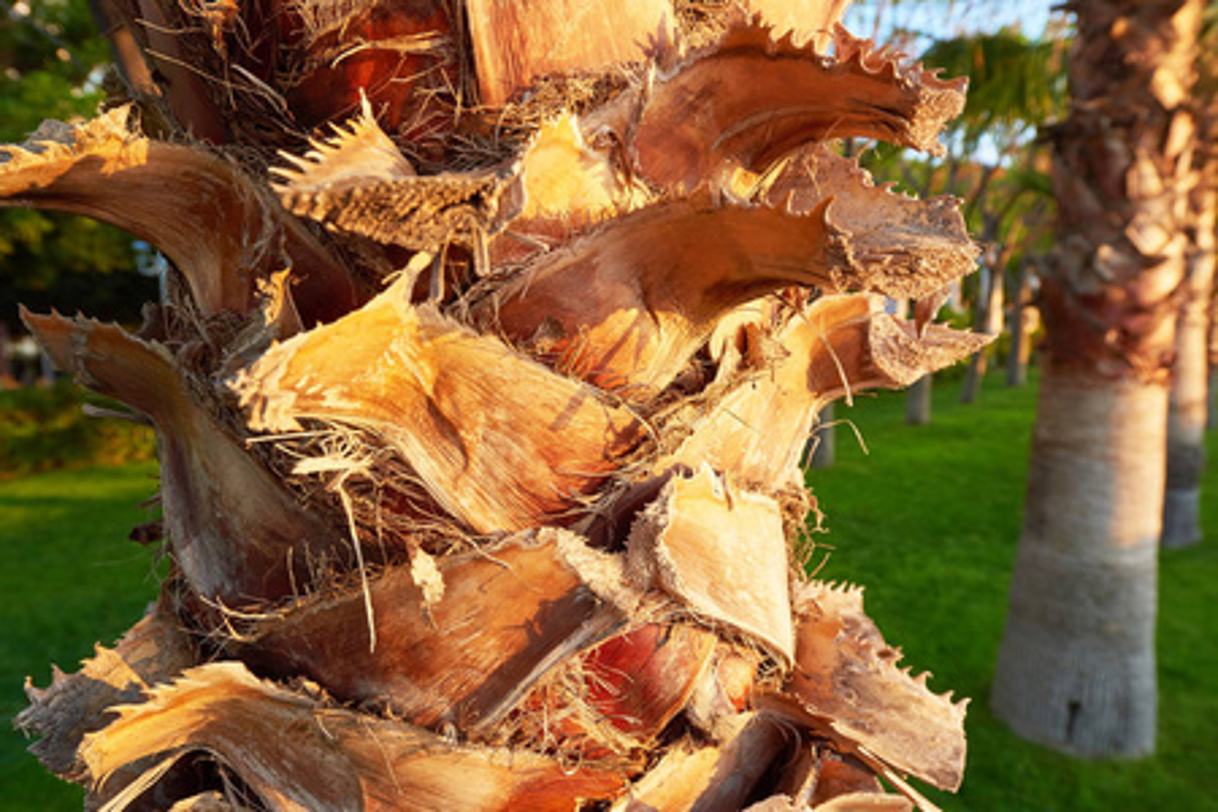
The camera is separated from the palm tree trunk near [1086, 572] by 2.946m.
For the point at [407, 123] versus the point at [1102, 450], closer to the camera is the point at [407, 123].
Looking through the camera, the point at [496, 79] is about 1.071m away.
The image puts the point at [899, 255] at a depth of 1.007m.
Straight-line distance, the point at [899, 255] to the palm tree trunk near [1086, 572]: 2.261m.
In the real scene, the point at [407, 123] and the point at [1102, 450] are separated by 2.334m, point to point.
